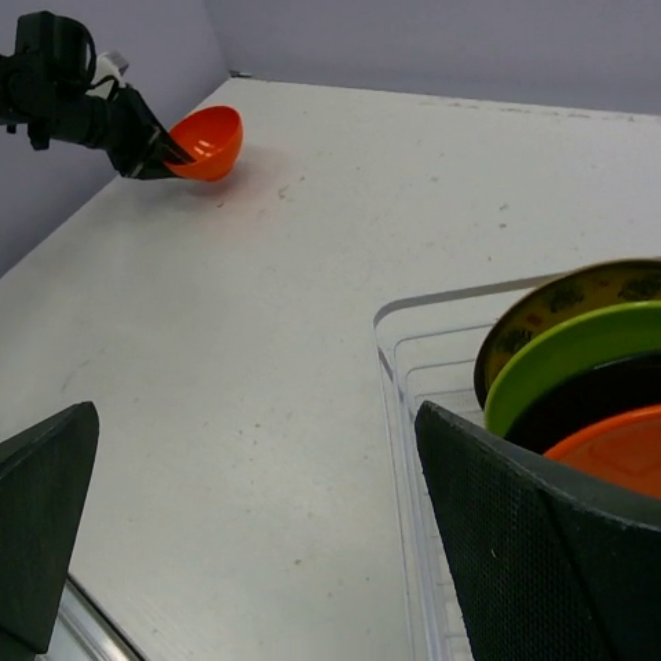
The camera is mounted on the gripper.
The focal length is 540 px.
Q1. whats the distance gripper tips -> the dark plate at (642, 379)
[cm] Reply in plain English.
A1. The distance separating the dark plate at (642, 379) from the fingertips is 21.4 centimeters.

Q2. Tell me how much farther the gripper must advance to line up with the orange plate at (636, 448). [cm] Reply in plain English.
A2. In the pointing direction, the distance still to close between the jaws and the orange plate at (636, 448) is 4.4 centimeters.

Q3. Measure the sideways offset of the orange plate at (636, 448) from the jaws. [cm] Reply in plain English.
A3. Measured left/right from the fingertips, the orange plate at (636, 448) sits 18.6 centimeters right.

